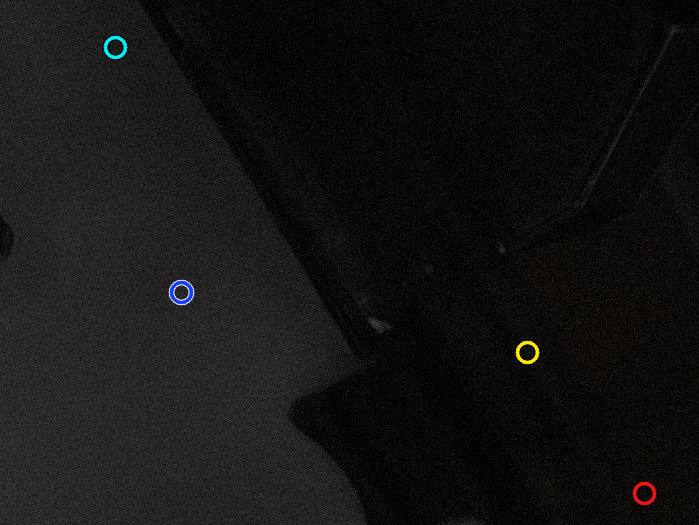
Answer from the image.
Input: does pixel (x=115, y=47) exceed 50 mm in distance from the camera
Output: yes
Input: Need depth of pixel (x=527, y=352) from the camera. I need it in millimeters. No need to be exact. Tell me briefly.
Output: Somewhere near 117 mm.
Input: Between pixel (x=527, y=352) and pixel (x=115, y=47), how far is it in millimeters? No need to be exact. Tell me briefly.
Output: 81 mm
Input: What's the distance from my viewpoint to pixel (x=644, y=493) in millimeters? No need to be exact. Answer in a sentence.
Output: I'd estimate 123 mm.
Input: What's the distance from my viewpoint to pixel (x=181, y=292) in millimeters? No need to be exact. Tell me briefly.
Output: 120 mm, roughly.
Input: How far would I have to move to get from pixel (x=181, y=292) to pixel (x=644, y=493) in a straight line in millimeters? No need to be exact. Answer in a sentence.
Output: They're about 88 mm apart.
